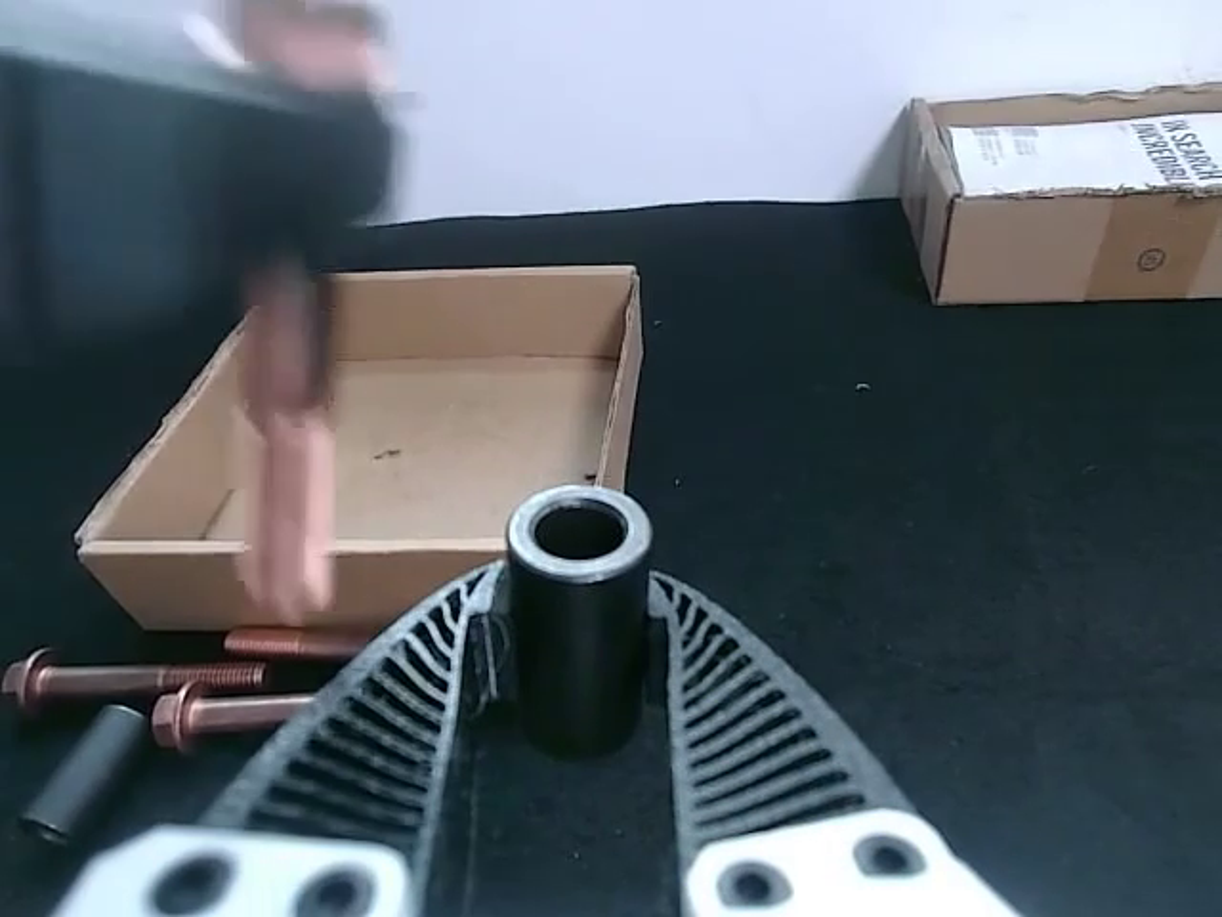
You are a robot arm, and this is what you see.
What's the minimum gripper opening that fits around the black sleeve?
around 19 millimeters
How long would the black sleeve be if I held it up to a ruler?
around 40 millimeters
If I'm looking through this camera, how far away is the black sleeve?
around 112 millimeters
